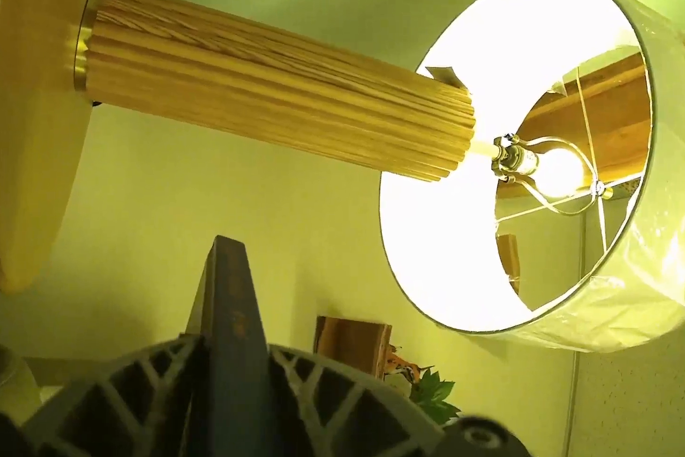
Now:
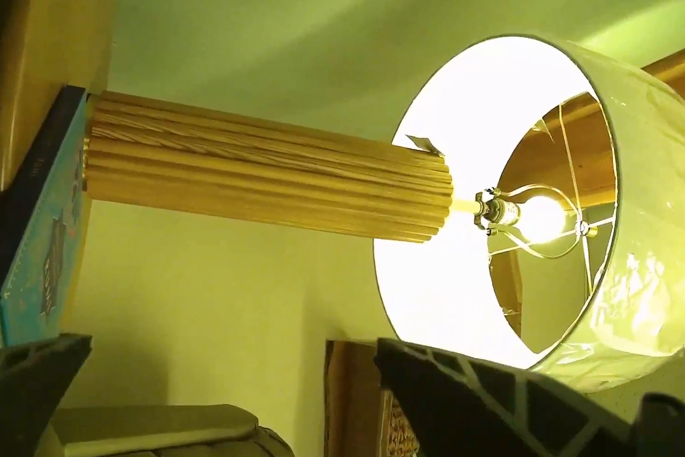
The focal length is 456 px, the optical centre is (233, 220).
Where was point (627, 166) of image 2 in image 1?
[662, 92]
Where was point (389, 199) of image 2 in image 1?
[410, 124]
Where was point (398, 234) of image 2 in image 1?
[412, 167]
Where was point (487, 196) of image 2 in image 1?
[506, 141]
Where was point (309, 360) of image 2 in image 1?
[299, 333]
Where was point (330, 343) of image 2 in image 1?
[322, 319]
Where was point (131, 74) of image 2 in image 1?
hidden
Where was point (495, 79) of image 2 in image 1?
[516, 29]
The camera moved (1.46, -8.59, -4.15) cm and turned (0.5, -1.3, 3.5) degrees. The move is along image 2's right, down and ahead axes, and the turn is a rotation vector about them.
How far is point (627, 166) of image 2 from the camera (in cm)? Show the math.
Same point in image 1: (662, 92)
Lens distortion: too large to triangulate
Depth by eye ~ 37.2 cm
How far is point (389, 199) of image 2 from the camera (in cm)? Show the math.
Same point in image 1: (410, 124)
Lens distortion: small
With the camera's turn undone = (410, 124) rotated by (-0.5, 1.3, -3.5) degrees = (416, 116)
Shift in y = 116 - 199 = -83 px
Pixels from centre = 116 - 220 = -104 px
Depth = (focal length * move down - pixels from centre * move ahead) / shift = (456 * (-8.59) - (-104) * (-4.15)) / (-83) = (-3917.04 - 431.6) / (-83) = -4348.64 / (-83) = 52.4 cm
